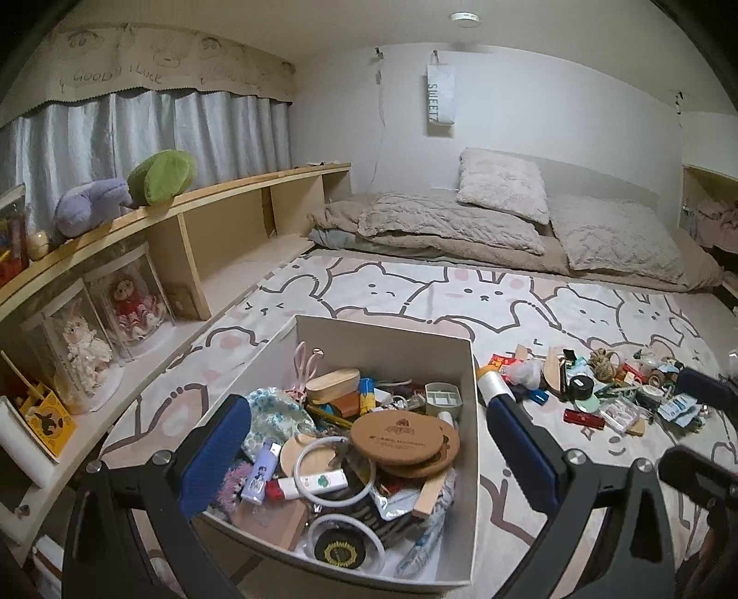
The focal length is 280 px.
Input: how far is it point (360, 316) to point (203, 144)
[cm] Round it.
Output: ~83cm.
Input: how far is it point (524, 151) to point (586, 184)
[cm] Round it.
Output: ~37cm.
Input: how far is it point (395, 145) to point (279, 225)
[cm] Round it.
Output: ~67cm.
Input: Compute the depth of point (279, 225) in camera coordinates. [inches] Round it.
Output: ~46in.
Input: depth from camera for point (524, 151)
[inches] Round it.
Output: ~39in.
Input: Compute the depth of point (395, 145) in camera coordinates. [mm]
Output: ~1173mm.
